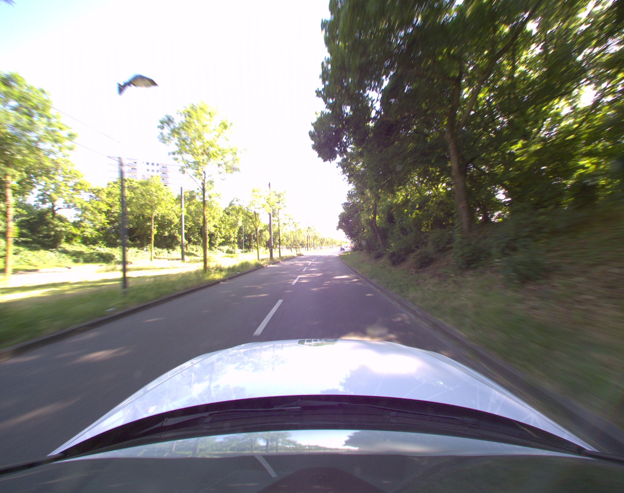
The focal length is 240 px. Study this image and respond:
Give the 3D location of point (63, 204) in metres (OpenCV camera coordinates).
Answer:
(-23.92, -4.02, 23.85)

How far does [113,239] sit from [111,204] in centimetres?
821

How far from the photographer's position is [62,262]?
23.7 meters

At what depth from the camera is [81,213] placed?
2540cm

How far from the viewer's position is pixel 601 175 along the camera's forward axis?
5302mm

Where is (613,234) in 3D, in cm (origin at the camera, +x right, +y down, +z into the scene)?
(605, -25, 482)

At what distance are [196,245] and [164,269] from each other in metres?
38.0

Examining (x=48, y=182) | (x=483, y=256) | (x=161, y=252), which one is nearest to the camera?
(x=483, y=256)

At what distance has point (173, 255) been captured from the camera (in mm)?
42391

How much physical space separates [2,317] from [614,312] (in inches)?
374

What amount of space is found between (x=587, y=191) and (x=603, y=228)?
262 centimetres

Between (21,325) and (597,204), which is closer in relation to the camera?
(21,325)

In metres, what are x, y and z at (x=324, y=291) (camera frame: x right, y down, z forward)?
(0.44, 1.55, 8.61)

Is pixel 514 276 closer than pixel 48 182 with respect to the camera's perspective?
Yes

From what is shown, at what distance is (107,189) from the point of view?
28.5 meters

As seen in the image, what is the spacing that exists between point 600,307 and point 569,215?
371cm

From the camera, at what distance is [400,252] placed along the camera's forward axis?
13.5 metres

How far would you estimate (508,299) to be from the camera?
183 inches

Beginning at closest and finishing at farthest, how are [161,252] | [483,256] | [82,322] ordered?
[82,322] → [483,256] → [161,252]

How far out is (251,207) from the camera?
2027 centimetres

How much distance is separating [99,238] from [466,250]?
1590 inches

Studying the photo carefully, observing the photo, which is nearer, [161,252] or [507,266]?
[507,266]

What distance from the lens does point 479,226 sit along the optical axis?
35.6ft
